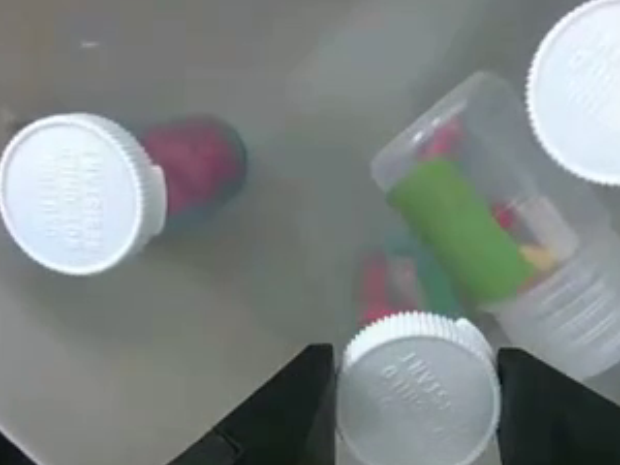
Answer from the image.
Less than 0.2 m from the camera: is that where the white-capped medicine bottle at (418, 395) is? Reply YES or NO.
YES
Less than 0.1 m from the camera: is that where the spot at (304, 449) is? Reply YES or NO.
YES
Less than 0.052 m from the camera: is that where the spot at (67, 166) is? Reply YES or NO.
NO
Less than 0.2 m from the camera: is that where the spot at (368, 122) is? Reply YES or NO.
YES
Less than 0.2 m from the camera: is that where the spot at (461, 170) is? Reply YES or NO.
YES
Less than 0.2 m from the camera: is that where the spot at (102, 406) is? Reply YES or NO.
YES
